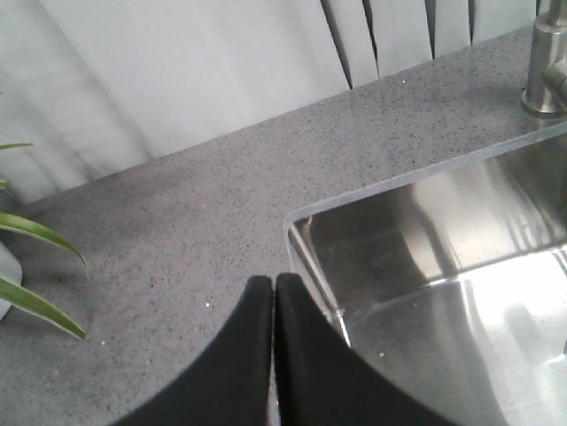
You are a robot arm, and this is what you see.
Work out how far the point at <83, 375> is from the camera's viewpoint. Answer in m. 0.405m.
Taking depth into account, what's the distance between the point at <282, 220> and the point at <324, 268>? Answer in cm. 8.4cm.
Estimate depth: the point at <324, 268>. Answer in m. 0.497m.
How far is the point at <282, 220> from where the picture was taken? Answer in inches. 18.1in.
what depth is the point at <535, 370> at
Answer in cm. 40.5cm.
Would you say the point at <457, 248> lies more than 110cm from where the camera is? No.
